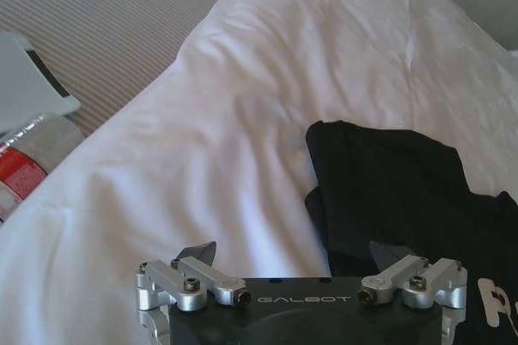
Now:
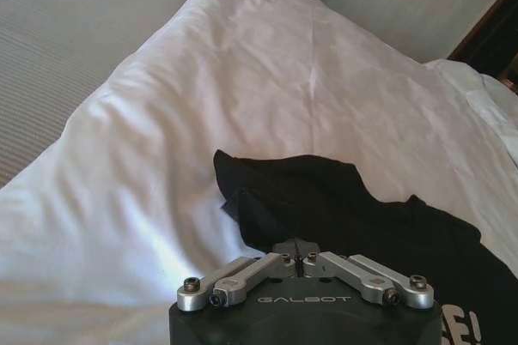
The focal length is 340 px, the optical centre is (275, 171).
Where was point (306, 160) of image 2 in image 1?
[408, 137]
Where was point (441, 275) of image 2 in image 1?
out of view
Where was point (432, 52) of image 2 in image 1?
[512, 40]
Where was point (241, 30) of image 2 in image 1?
out of view
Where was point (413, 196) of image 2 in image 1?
[504, 192]
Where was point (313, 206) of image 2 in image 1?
[414, 185]
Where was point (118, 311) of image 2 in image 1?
[240, 257]
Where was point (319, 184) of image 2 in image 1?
[419, 163]
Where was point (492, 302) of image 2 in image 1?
out of view
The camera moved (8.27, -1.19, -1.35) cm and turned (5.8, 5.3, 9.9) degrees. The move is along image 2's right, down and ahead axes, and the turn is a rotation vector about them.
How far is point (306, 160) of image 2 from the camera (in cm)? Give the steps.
In image 1: (408, 137)
Lens distortion: small
Without the rotation = (408, 137) rotated by (-5.8, -5.3, -9.9) degrees = (368, 153)
Disparity in x = 368 − 306 = 62 px
Pixels from centre = 368 − 275 = 93 px
Depth = (focal length × move right − pixels from centre × move ahead) / disparity = (340 × 8.27 − 93 × (-1.35)) / 62 = (2811.8 − (-125.55)) / 62 = 2937.35 / 62 = 47.4 cm
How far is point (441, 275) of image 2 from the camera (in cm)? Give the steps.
In image 1: out of view, so can't triangulate
Depth ≈ 46.2 cm
